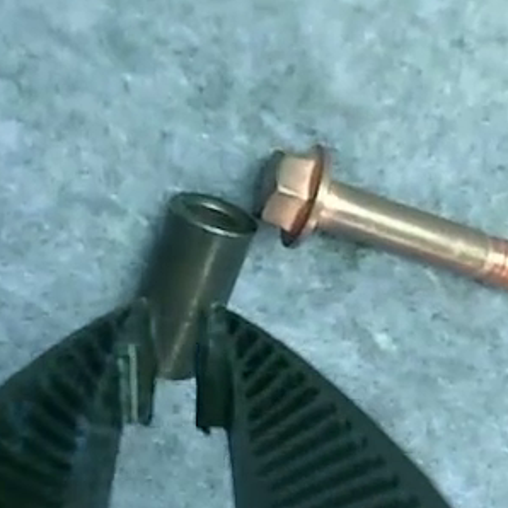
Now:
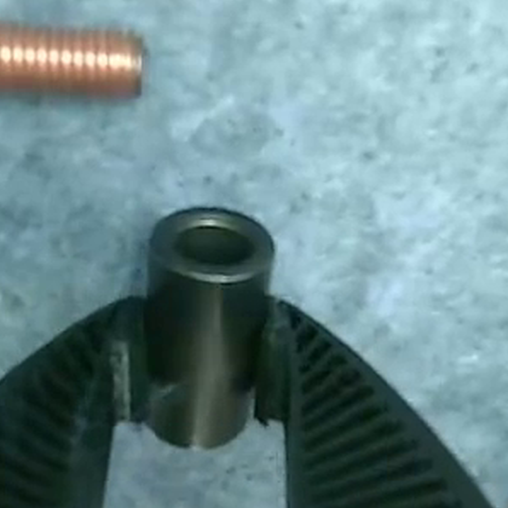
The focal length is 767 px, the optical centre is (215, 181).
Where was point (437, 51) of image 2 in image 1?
out of view
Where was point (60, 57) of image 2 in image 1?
out of view
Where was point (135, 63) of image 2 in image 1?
out of view
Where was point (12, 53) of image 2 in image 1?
out of view
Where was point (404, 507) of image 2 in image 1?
on the gripper
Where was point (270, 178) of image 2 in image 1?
out of view
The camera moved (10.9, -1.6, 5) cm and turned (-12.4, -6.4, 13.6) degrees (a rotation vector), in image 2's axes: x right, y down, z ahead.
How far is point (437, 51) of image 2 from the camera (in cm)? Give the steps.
Match in image 1: out of view, so can't triangulate
Estimated depth ≈ 10.4 cm
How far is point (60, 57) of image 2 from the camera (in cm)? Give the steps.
Match in image 1: out of view, so can't triangulate
Estimated depth ≈ 9.8 cm
